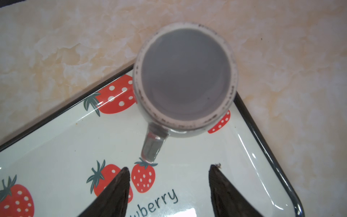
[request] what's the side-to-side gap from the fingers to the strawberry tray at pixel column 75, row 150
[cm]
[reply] The lateral move that lines the hand up with the strawberry tray at pixel column 75, row 150 is 12.7 cm to the left.
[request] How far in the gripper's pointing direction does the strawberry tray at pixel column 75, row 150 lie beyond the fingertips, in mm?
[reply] The approach depth from the fingertips to the strawberry tray at pixel column 75, row 150 is about 62 mm.
